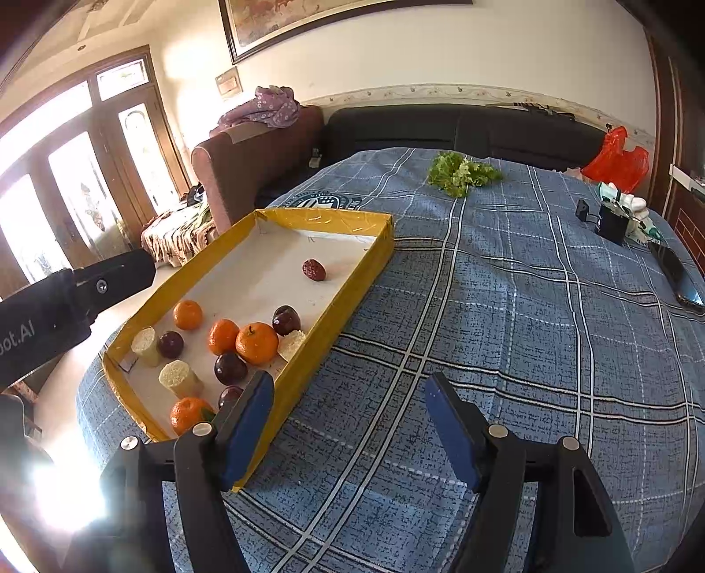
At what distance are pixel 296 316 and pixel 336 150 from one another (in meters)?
1.582

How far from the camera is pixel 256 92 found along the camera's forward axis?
110.6 centimetres

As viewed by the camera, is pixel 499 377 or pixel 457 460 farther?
pixel 499 377

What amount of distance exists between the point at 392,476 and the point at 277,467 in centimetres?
7.8

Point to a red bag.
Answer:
(617, 157)

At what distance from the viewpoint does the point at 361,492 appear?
0.139m

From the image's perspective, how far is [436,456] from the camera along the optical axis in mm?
148

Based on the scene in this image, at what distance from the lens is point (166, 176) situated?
239.4cm

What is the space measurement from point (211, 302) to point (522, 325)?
0.335 m

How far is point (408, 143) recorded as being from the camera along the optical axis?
1.284 metres

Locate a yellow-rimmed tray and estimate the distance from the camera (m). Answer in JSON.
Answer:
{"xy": [326, 218], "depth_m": 0.347}

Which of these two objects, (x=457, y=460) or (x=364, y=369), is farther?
(x=364, y=369)

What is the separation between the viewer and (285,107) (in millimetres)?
1145

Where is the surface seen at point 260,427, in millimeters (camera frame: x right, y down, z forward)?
(-32, 45, 87)

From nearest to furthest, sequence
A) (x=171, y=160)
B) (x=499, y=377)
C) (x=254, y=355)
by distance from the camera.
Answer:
(x=499, y=377)
(x=254, y=355)
(x=171, y=160)

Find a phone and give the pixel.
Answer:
(679, 274)

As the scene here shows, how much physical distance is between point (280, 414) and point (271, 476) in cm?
4.6

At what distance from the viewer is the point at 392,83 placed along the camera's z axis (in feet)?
4.152

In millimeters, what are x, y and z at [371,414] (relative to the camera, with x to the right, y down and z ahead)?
(16, 77, 179)

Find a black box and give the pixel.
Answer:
[611,223]

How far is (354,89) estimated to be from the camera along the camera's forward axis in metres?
1.389
